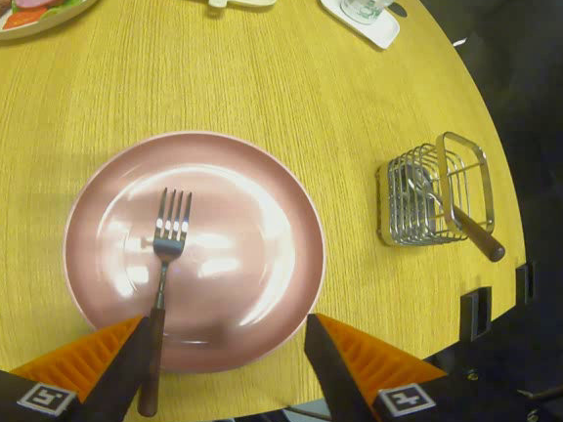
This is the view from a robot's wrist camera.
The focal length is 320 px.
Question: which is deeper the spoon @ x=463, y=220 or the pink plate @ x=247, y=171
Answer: The pink plate

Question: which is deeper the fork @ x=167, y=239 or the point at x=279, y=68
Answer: The point at x=279, y=68

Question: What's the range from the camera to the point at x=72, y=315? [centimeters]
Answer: 19.5 centimeters

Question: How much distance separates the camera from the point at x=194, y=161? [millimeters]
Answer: 251 millimeters

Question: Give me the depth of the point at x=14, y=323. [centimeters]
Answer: 17.1 centimeters

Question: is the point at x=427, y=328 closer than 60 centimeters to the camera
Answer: Yes

